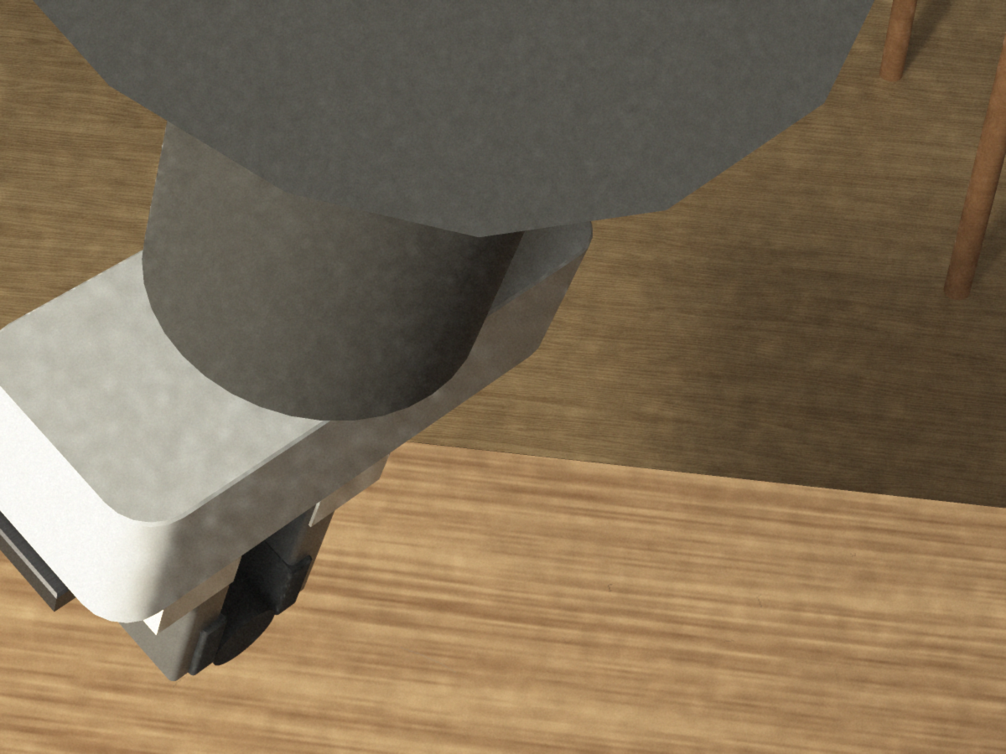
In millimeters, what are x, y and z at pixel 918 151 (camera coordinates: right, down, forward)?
(482, -262, 2210)

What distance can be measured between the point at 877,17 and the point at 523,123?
7.460ft

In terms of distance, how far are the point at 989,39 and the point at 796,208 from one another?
41.9 cm

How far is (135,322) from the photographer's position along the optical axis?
322mm

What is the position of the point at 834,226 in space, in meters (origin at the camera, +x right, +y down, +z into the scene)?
(0.369, -0.167, 2.118)

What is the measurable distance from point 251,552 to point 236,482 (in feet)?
0.391

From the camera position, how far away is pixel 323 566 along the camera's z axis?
2.681 ft

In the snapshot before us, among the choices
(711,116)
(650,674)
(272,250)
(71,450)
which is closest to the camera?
(711,116)

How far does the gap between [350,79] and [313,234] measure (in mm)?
70

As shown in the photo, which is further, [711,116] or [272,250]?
[272,250]

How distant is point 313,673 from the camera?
0.779 meters

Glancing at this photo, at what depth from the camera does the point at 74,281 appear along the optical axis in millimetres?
2048

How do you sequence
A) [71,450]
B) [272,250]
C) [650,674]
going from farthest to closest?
[650,674] → [71,450] → [272,250]

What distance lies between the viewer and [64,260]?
6.793ft

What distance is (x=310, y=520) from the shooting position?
40.3cm

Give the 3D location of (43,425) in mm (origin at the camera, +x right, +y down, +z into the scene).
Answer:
(-74, 8, 306)

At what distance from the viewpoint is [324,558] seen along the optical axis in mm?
820

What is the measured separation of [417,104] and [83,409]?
0.397ft

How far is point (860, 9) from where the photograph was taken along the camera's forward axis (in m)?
0.184

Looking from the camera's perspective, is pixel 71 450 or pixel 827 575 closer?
pixel 71 450

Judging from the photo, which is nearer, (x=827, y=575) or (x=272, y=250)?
(x=272, y=250)

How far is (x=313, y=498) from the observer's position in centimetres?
34.7

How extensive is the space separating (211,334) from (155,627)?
0.095m
